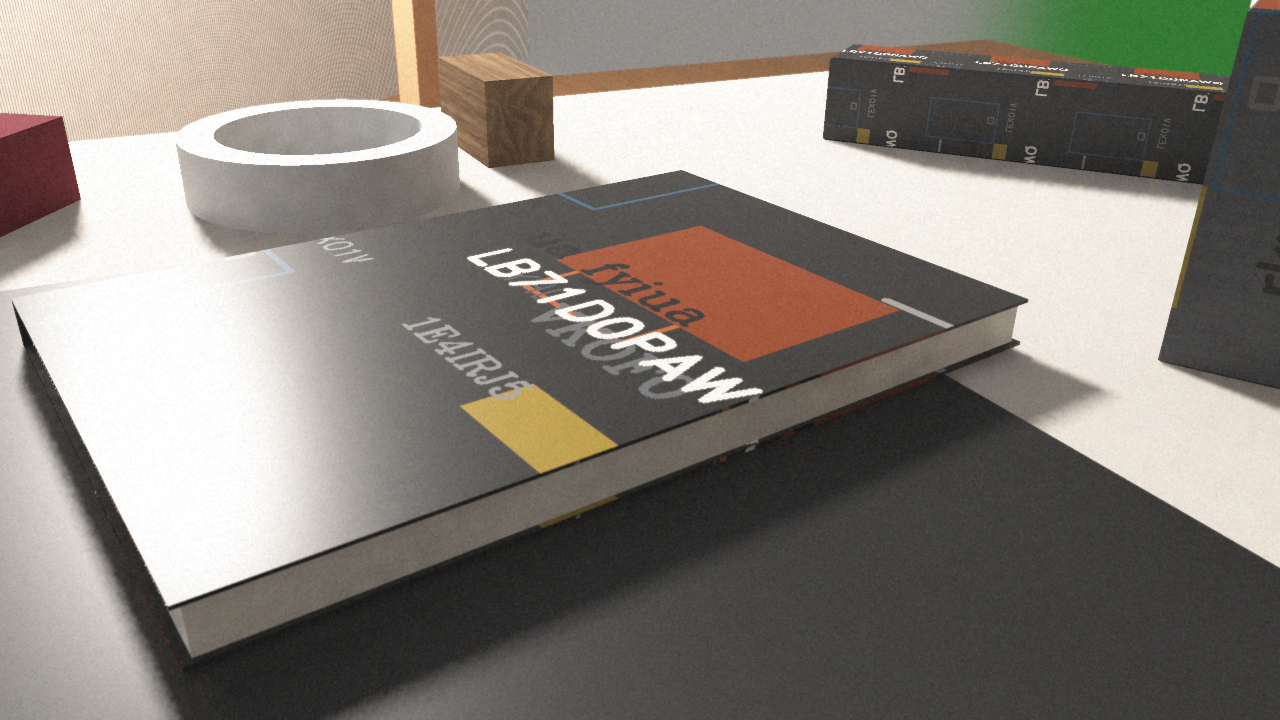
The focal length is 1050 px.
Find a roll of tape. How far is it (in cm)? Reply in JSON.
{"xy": [322, 179], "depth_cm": 35.7}
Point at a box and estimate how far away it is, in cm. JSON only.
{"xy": [1026, 110], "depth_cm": 45.2}
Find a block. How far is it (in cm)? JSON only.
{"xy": [498, 108], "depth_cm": 43.2}
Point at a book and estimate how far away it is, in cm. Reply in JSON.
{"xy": [465, 384], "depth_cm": 23.1}
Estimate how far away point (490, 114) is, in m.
0.432
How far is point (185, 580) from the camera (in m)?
0.168
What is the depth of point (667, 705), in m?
0.164
